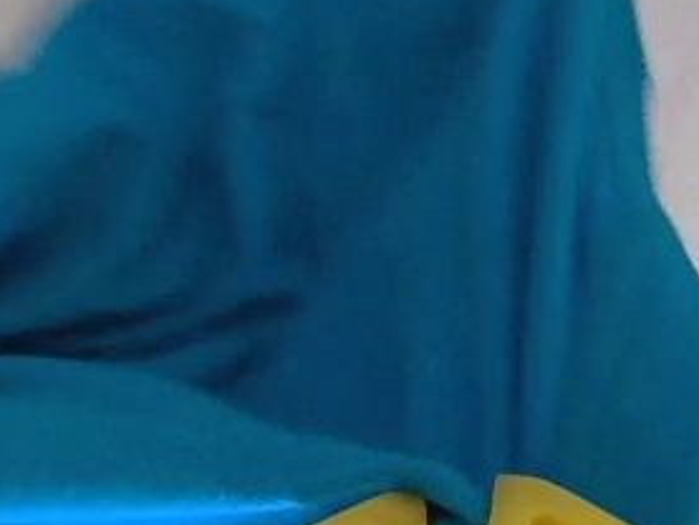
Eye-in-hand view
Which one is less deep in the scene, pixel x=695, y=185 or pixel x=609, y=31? pixel x=609, y=31
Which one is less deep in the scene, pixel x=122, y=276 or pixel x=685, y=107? pixel x=122, y=276
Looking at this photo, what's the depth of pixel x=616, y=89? 203 millimeters
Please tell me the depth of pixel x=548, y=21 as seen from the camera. 213 millimeters
